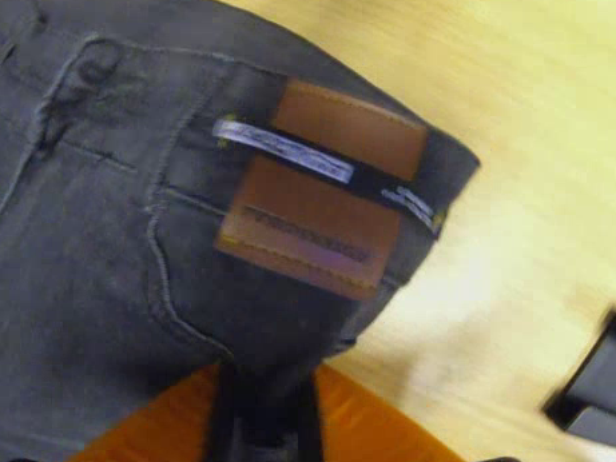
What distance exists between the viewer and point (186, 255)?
141 millimetres

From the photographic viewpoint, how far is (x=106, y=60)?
150 mm

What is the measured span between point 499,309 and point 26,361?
0.183m

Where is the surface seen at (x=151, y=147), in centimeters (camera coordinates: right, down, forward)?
(-5.6, -3.4, 14.4)

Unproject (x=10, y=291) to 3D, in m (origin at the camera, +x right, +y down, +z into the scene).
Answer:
(-0.121, 0.032, 0.145)

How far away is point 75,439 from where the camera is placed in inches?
5.29

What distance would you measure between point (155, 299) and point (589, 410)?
17.2 centimetres

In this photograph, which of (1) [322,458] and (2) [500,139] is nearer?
(1) [322,458]

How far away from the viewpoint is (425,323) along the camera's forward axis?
14.4 cm

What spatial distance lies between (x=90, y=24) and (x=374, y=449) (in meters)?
0.211

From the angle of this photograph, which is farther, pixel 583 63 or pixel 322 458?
pixel 583 63

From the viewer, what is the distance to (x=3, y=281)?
14.6 centimetres

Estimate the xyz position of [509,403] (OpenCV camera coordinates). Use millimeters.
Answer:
(78, 76, 139)

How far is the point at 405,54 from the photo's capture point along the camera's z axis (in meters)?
0.148

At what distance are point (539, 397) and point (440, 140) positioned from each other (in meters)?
0.118

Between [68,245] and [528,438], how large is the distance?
20.1cm

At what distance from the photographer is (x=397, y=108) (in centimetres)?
14.6

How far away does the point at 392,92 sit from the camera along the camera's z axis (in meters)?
0.148

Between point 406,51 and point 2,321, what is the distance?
0.679 ft

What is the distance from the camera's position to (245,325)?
0.138 meters
